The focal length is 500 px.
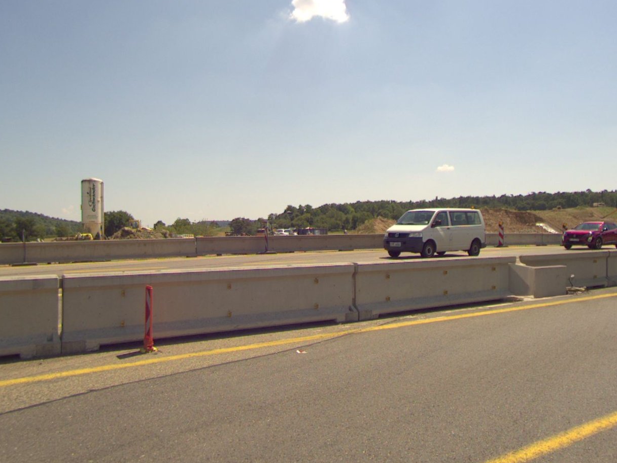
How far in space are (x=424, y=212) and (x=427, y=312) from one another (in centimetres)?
1509

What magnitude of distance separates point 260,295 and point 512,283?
561 centimetres

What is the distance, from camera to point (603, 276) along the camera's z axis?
490 inches

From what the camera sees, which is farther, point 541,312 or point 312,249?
point 312,249

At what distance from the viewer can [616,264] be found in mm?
13128

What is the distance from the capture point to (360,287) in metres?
7.55

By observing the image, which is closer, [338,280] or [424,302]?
[338,280]

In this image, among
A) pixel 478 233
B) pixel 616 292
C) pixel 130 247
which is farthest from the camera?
pixel 478 233

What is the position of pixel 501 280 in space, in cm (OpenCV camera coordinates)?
(353, 87, 974)

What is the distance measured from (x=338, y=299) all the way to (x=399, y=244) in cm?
1439

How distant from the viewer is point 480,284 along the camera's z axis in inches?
368

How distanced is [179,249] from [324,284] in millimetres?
14548

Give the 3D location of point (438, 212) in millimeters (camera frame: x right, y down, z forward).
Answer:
(5124, -752, 20559)

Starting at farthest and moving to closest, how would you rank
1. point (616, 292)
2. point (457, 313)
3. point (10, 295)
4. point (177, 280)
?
1. point (616, 292)
2. point (457, 313)
3. point (177, 280)
4. point (10, 295)

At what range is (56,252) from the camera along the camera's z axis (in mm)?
17747

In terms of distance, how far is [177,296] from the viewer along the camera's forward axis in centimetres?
588

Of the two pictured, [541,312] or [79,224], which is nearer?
[541,312]

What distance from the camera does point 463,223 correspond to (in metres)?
21.5

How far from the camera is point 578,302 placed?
9.02 m

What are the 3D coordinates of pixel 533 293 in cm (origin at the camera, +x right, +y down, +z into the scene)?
(416, 110, 990)

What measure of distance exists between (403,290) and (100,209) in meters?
56.9

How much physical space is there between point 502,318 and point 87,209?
57.6 meters

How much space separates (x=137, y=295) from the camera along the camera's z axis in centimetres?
560
